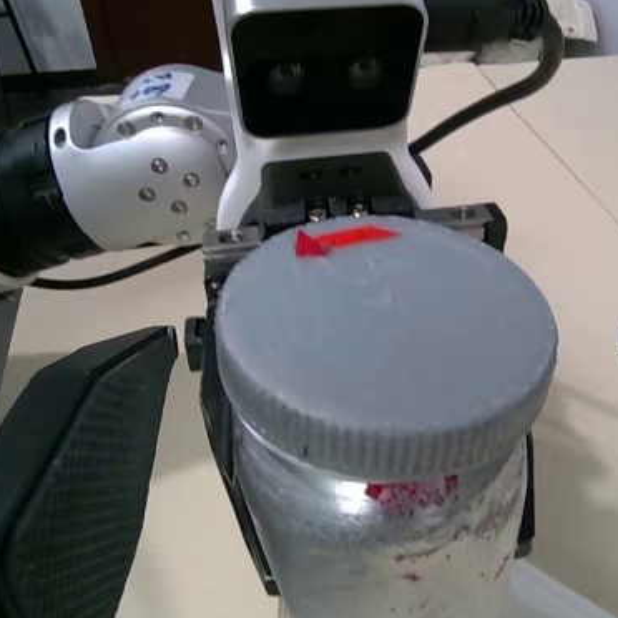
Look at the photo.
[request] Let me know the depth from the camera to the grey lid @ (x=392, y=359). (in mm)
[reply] Maybe 81 mm.
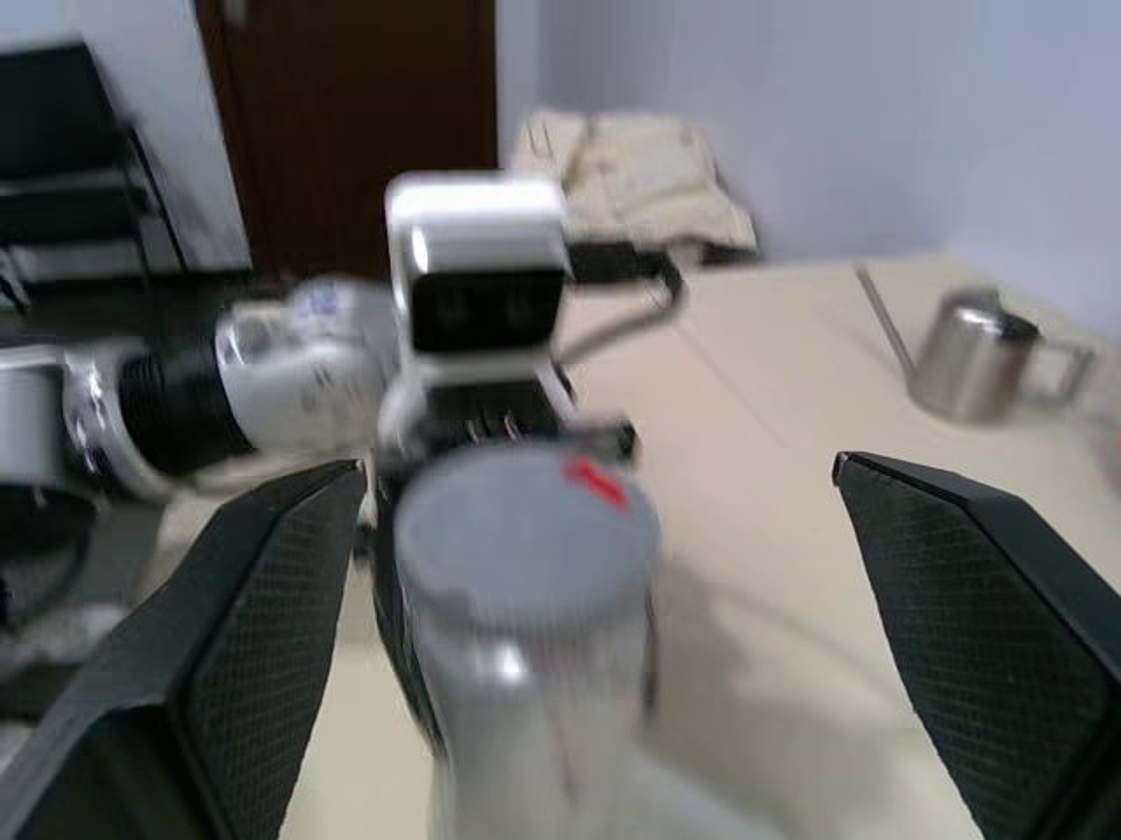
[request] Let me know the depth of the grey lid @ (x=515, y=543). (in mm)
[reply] Maybe 119 mm.
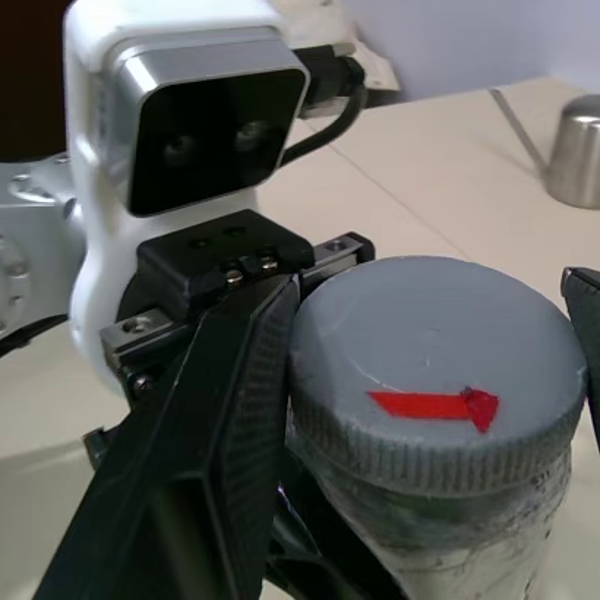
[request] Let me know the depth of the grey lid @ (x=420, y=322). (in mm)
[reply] Maybe 95 mm.
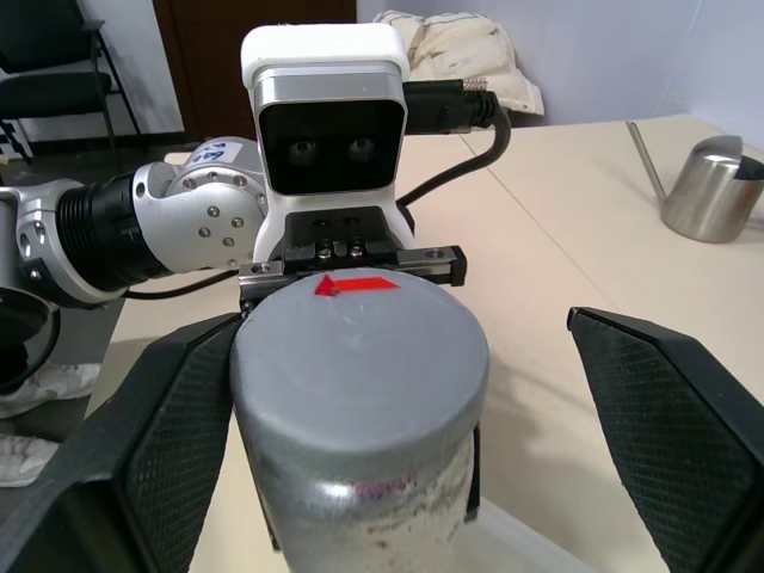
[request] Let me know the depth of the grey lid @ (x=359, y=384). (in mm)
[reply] Maybe 79 mm.
